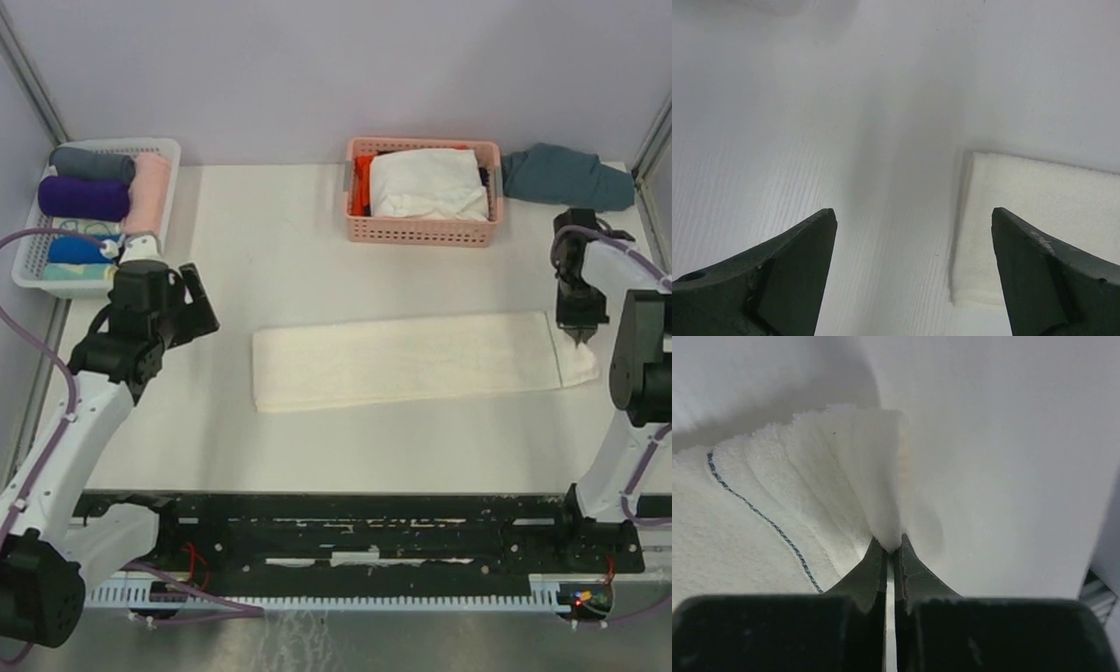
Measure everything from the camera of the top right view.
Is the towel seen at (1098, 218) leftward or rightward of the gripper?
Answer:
right
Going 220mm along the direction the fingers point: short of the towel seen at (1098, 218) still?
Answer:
nope
